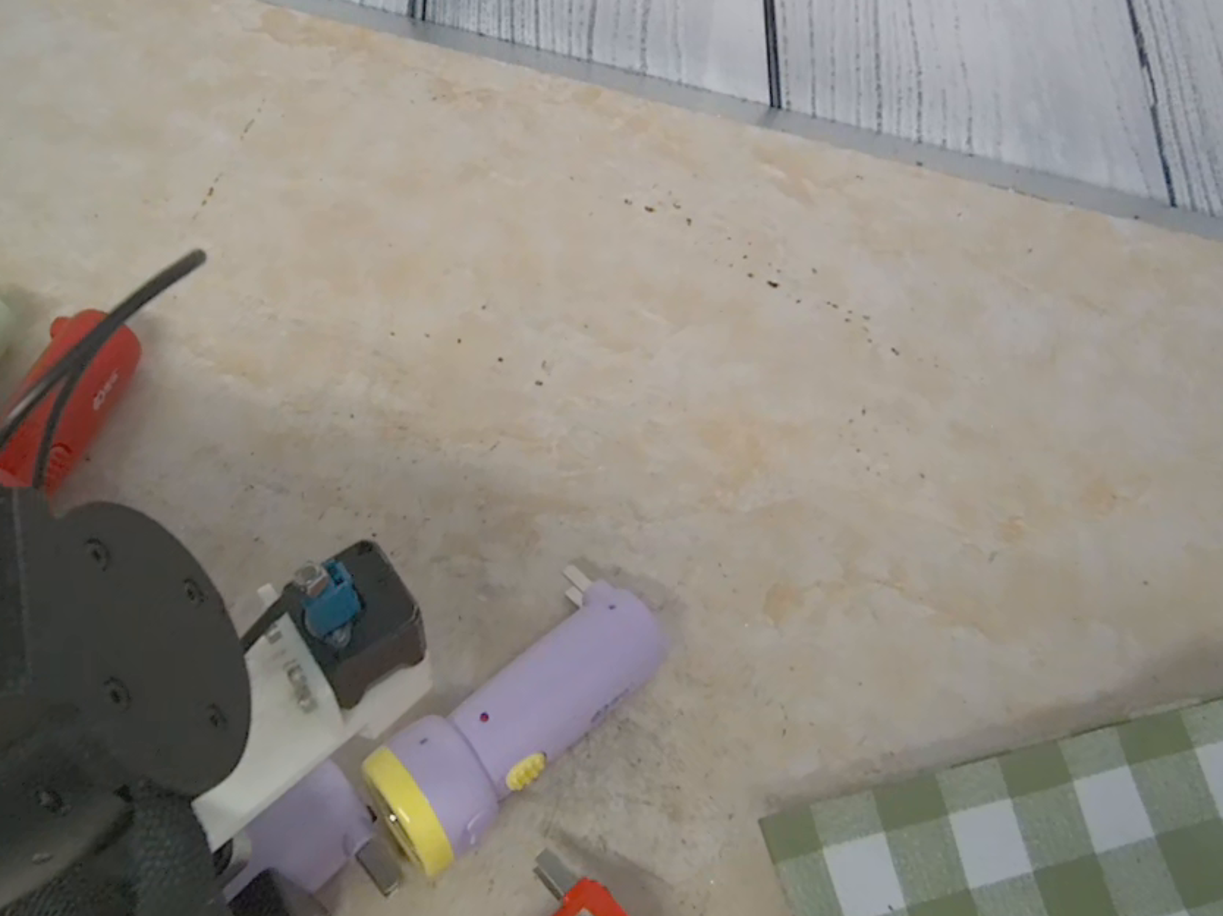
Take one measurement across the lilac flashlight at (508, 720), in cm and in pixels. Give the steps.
Real size: about 11.9 cm
Edge pixels: (390, 831), (639, 598)
Size in the image = sqrt((639 - 390)^2 + (831 - 598)^2) = 341 px
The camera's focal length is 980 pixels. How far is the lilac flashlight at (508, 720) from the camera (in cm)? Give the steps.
Distance from the camera = focal length * real size / size in the image = 980 * 11.9 / 341 = 34.2 cm
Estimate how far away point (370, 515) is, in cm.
43.0
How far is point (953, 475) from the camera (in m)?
0.441
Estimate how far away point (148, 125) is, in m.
0.552
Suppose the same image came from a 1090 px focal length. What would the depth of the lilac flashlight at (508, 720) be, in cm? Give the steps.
Distance from the camera = focal length * real size / size in the image = 1090 * 11.9 / 341 = 38.0 cm
